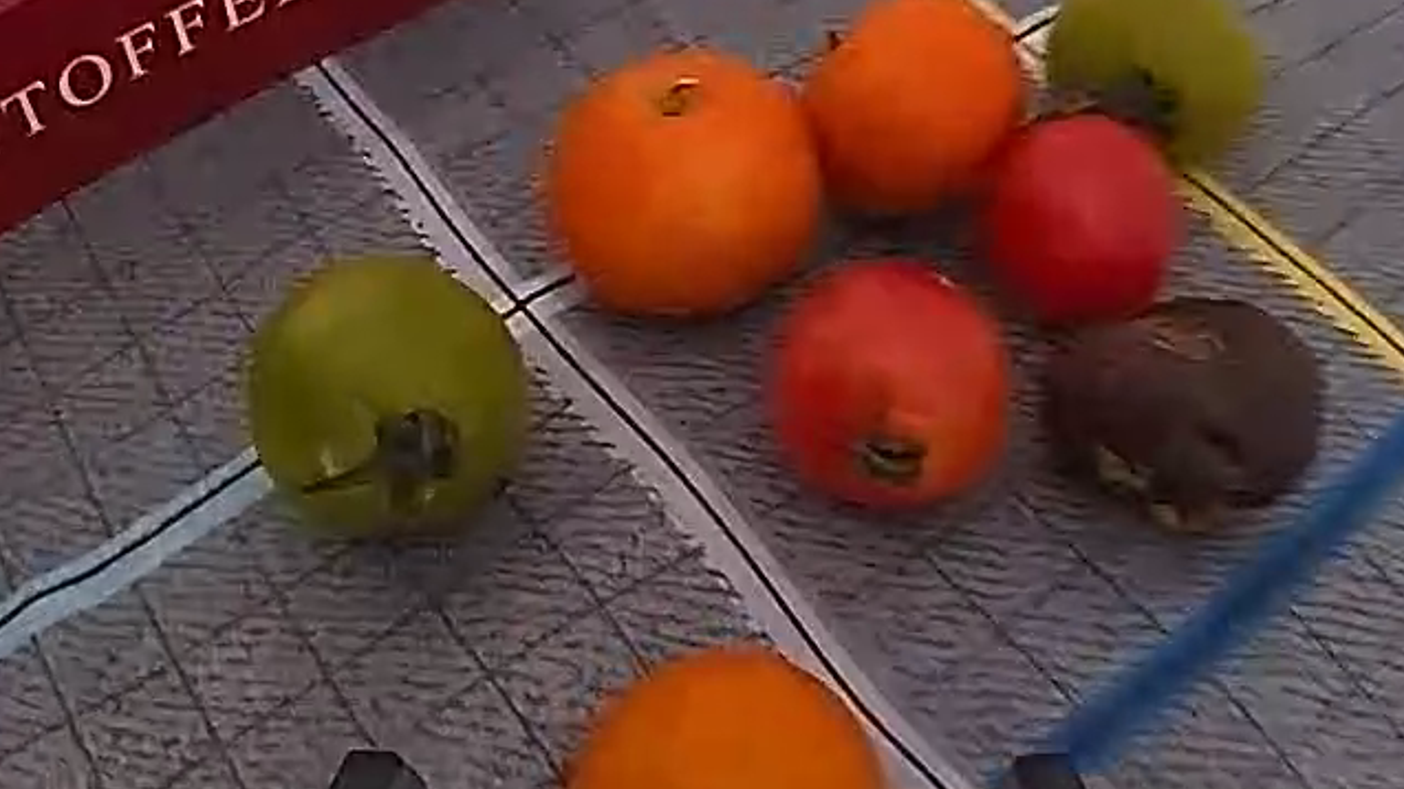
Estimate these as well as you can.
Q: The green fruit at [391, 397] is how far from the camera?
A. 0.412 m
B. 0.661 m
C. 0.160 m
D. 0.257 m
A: C
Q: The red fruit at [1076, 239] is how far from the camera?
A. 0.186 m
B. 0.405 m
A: A
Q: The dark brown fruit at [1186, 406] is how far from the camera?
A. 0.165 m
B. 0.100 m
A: A
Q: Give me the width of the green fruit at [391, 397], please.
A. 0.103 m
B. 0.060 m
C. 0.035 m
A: C
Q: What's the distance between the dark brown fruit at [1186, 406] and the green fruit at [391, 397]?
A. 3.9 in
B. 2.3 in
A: A
